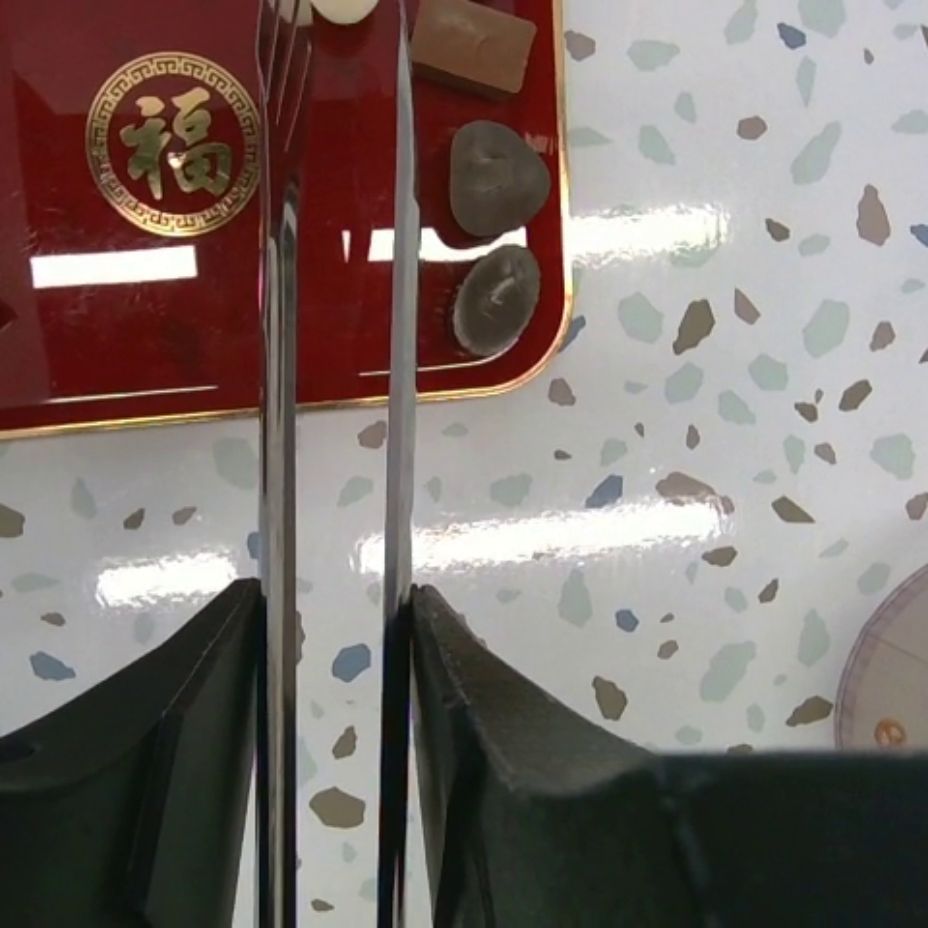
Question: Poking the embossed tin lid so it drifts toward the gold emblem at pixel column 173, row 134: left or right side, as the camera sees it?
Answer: right

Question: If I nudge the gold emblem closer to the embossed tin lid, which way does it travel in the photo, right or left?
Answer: right

